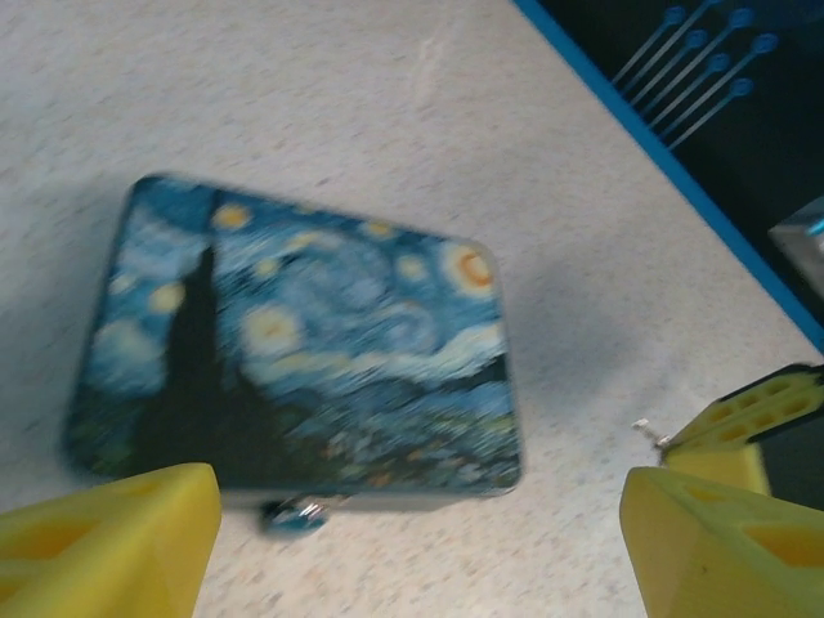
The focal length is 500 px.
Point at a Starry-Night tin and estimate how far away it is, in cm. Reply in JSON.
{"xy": [309, 348], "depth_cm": 20.2}
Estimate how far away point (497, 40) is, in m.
0.545
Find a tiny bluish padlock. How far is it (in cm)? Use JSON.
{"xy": [299, 515], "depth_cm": 21.1}
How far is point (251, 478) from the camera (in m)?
0.171
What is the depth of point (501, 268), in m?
0.379
